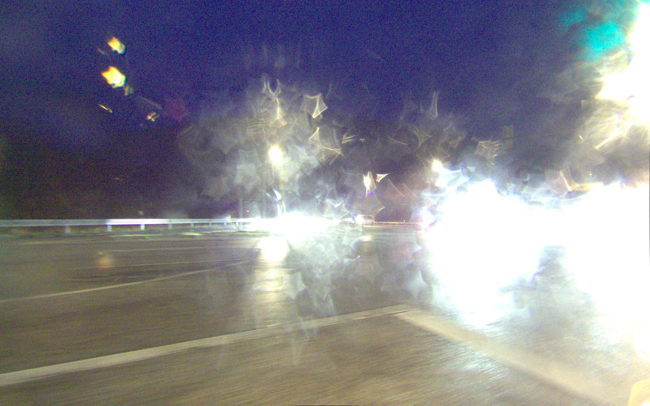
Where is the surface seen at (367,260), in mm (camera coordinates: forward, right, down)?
(9090, 1101, 1432)

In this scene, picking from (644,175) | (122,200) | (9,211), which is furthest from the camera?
(122,200)

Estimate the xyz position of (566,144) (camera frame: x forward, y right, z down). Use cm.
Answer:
(1620, 1162, -285)

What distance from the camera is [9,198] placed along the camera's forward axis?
763 inches

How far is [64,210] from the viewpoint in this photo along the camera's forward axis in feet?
66.4

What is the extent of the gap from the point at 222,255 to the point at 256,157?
10.2 m

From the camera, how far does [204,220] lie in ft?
83.8

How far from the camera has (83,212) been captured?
20.8m

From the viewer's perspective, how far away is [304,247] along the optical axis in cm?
1140

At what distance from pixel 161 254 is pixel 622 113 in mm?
19349

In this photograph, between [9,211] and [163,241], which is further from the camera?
[9,211]

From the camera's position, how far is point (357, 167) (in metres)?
24.4

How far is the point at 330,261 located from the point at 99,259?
583 cm

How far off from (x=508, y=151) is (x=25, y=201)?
28.6 meters

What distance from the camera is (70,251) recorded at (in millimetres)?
9518

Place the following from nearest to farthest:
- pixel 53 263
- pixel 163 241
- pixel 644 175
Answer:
pixel 53 263
pixel 163 241
pixel 644 175

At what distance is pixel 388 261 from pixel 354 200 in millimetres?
15380

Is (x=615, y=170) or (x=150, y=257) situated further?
(x=615, y=170)

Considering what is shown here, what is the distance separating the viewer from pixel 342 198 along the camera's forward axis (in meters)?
24.5

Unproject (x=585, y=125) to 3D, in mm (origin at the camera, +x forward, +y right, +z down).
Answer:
(15684, 12145, -3643)

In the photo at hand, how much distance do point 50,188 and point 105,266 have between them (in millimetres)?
18568

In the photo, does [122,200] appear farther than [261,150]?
Yes

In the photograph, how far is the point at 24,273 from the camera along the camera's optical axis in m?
6.54
